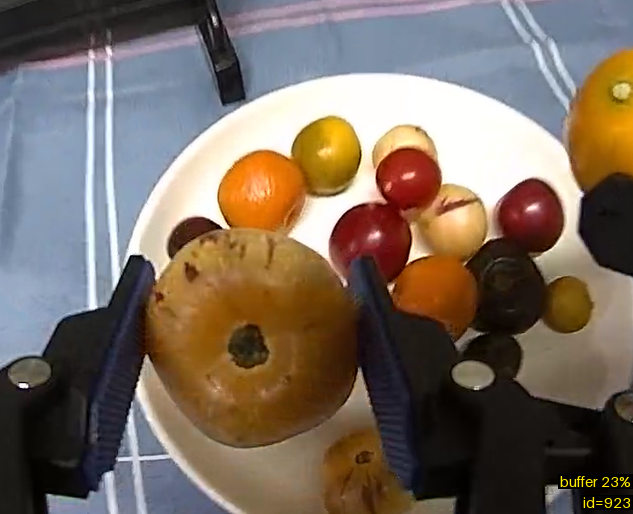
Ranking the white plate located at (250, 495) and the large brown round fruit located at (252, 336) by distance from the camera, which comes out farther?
The white plate.
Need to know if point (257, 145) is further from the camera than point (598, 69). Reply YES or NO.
YES.
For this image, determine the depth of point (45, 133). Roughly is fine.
0.33 m.
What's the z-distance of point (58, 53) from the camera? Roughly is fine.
0.36 m.
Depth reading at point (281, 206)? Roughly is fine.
0.27 m.
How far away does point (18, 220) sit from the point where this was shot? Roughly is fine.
0.30 m.
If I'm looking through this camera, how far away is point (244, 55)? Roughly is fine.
0.36 m.
